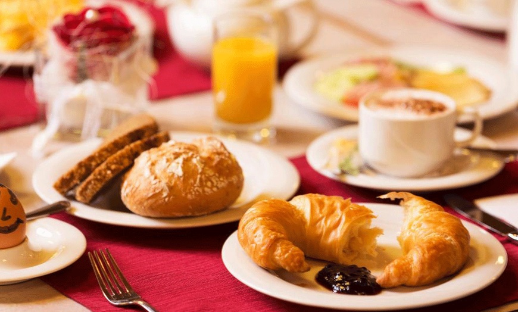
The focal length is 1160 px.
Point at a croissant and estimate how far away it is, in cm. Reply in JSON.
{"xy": [306, 232], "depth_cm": 77.8}
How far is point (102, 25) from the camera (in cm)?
102.3
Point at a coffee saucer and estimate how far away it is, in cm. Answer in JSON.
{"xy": [429, 181], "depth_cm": 90.1}
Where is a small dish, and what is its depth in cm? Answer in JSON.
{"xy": [113, 210], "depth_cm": 86.0}
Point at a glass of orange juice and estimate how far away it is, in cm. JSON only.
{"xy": [243, 75], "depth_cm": 103.8}
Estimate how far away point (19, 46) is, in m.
1.214
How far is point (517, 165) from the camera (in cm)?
96.8
